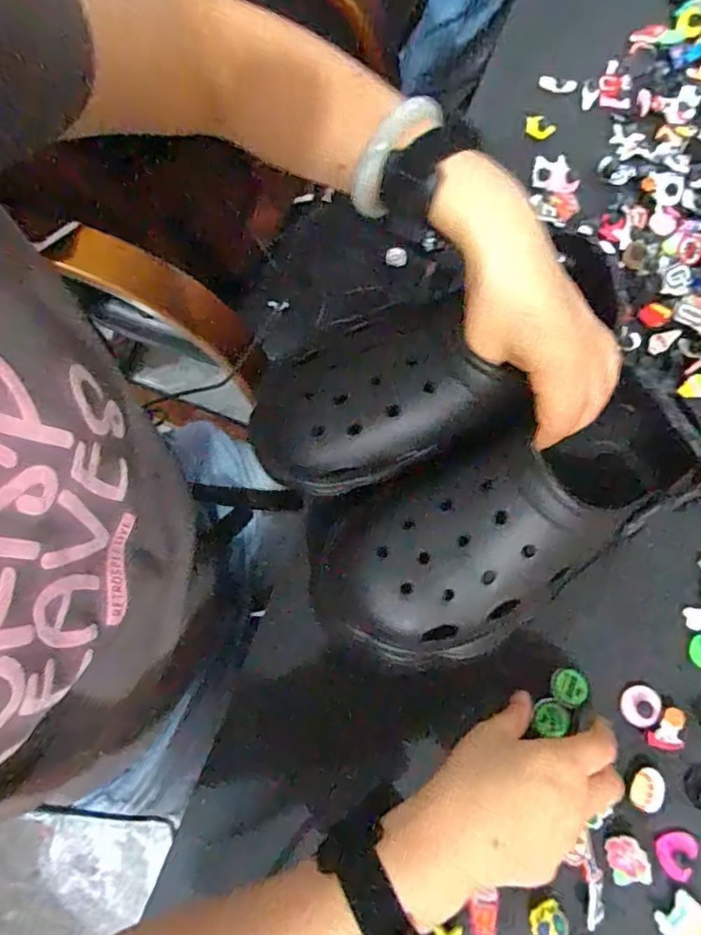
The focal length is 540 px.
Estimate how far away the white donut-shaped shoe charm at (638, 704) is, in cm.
37.6
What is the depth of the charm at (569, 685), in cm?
37.7
